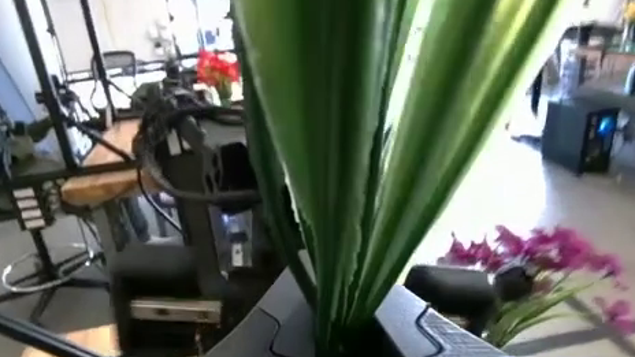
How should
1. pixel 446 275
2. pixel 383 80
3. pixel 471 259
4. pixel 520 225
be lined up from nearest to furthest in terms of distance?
pixel 383 80
pixel 446 275
pixel 471 259
pixel 520 225

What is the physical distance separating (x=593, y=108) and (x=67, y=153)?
10.710 ft

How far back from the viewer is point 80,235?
2595mm

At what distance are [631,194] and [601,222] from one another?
47.6 centimetres

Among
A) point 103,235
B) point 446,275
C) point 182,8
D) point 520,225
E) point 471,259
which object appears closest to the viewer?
point 446,275

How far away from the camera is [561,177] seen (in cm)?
328.5

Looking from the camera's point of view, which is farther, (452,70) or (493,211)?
(493,211)

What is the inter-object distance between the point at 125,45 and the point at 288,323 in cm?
400.5

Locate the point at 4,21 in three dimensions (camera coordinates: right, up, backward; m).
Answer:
(-2.744, 1.383, -3.767)

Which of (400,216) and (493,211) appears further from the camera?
(493,211)

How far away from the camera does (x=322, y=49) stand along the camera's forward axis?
0.066 metres

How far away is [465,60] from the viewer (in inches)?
2.76

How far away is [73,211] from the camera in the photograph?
1.665m

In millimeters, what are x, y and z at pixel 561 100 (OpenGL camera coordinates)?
(1801, 574, -3389)

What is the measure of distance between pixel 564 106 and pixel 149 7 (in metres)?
3.296

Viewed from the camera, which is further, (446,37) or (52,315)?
(52,315)

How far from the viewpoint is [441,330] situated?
0.067 m

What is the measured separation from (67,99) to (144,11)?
2.138m

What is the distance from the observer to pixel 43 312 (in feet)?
7.116

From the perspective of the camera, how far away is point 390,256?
2.99 inches

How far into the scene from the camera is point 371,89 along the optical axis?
0.226 feet

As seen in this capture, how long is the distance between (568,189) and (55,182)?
10.140 ft

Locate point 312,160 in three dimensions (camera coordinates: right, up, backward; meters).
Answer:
(-0.001, 0.003, -0.072)
